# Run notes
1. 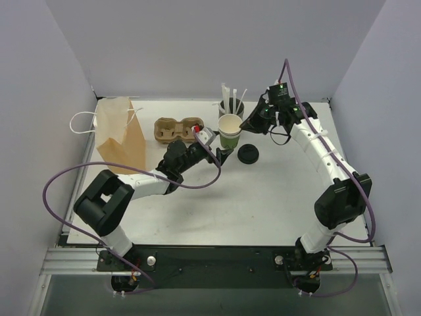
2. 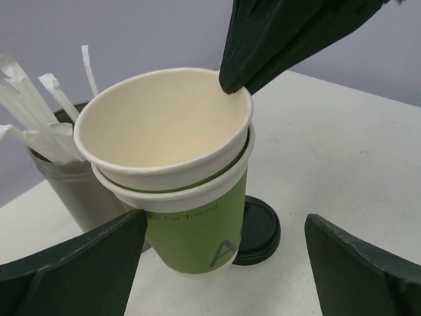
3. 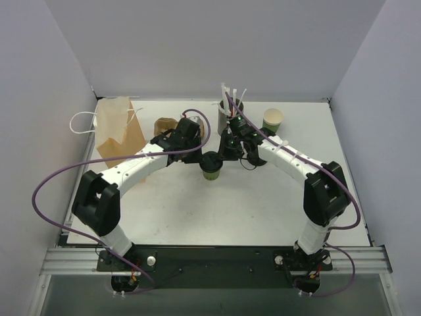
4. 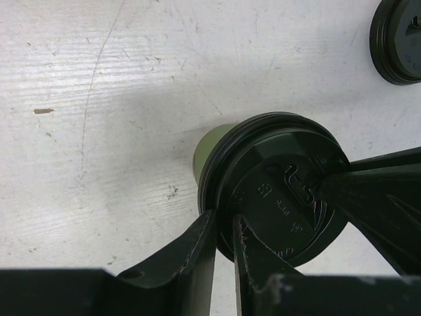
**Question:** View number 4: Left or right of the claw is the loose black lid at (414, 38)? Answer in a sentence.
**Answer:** To bring the tool in line with the loose black lid at (414, 38), nudge it right.

